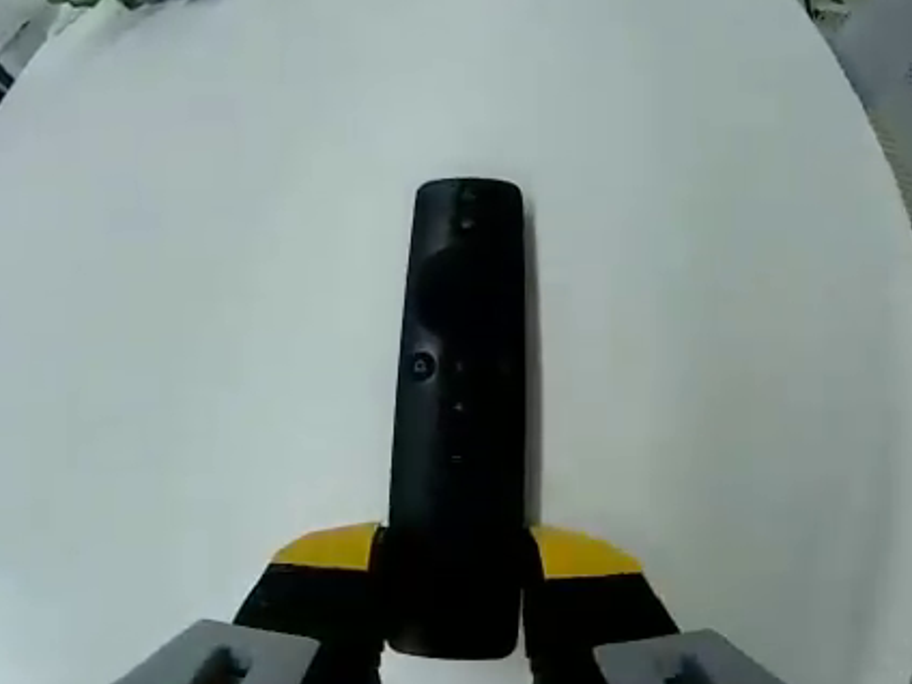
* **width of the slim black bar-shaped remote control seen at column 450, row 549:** 3 cm
